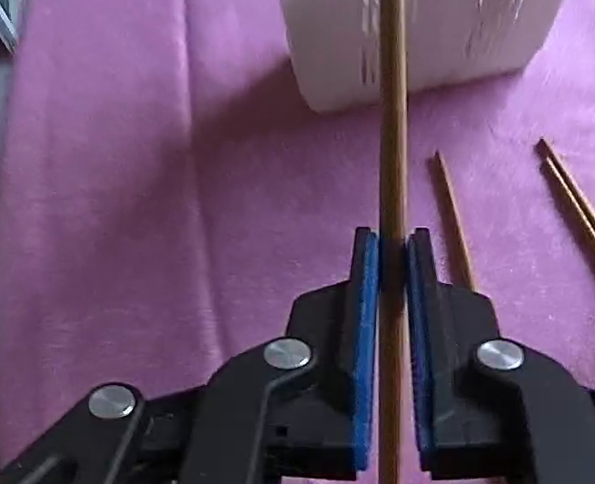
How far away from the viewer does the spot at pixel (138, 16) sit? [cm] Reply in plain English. The range from the camera to the spot at pixel (138, 16) is 32.9 cm.
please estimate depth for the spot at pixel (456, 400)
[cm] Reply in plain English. The depth of the spot at pixel (456, 400) is 8.2 cm.
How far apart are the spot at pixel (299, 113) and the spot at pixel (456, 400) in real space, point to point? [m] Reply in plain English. The straight-line distance between the spot at pixel (299, 113) and the spot at pixel (456, 400) is 0.232 m.
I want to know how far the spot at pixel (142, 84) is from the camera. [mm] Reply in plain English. From where the picture was taken, the spot at pixel (142, 84) is about 310 mm away.
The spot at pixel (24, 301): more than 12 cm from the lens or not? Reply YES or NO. YES.
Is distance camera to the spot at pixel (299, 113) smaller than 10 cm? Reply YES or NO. NO.
